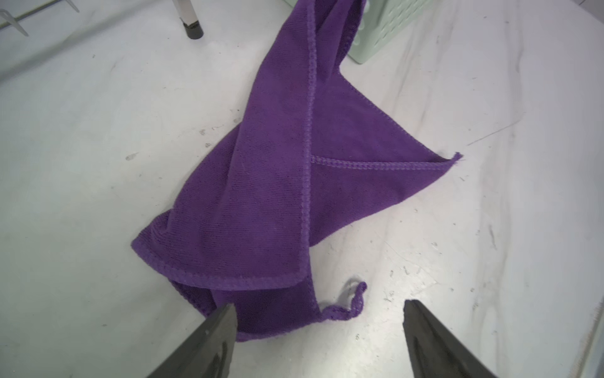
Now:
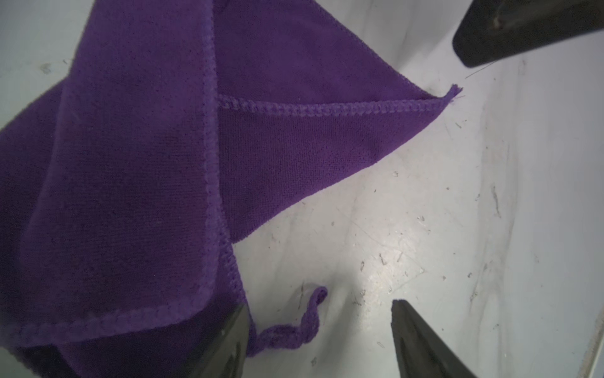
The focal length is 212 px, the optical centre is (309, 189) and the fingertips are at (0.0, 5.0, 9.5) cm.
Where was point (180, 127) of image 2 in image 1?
[289, 174]
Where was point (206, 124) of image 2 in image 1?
[304, 174]
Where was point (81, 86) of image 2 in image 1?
[245, 150]
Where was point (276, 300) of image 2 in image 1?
[332, 290]
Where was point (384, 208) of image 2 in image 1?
[407, 234]
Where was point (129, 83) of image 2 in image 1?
[264, 149]
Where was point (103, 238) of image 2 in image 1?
[249, 234]
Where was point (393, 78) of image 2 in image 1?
[414, 144]
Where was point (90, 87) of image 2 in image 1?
[249, 151]
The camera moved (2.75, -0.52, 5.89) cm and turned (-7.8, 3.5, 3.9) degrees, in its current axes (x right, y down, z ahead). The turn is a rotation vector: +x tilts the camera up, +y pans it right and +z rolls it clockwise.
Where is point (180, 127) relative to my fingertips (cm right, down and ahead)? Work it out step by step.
Match in image 1: (289, 174)
Lens distortion: small
Corrected for the turn = (289, 174) rotated by (7.8, -3.5, -3.9) degrees = (273, 146)
Disparity in x = 273 - 180 = 93 px
Pixels from centre = 273 - 309 = -36 px
Depth = (focal length * move right - pixels from centre * move ahead) / disparity = (212 * 2.75 - (-36) * 5.89) / 93 = (583 - (-212.04)) / 93 = 795.04 / 93 = 8.5 cm
Right of the camera ~ -5.2 cm
Down from the camera ~ -2.3 cm
Offset = (right, down, depth) - fingertips = (-5.2, -2.3, 8.5) - (0.0, 5.0, 9.5) = (-5.2, -7.3, -1.0) cm
Is that point where the fingertips would close? no
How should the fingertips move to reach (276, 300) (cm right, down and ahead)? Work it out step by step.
Match in image 1: (332, 290)
Lens distortion: small
Corrected for the turn = (332, 290) rotated by (7.8, -3.5, -3.9) degrees = (324, 255)
Disparity in x = 324 - 276 = 48 px
Pixels from centre = 324 - 309 = 15 px
Depth = (focal length * move right - pixels from centre * move ahead) / disparity = (212 * 2.75 - 15 * 5.89) / 48 = (583 - 88.35) / 48 = 494.65 / 48 = 10.3 cm
Right of the camera ~ -1.6 cm
Down from the camera ~ 5.1 cm
Offset = (right, down, depth) - fingertips = (-1.6, 5.1, 10.3) - (0.0, 5.0, 9.5) = (-1.6, 0.1, 0.8) cm
Is that point where the fingertips would close? maybe
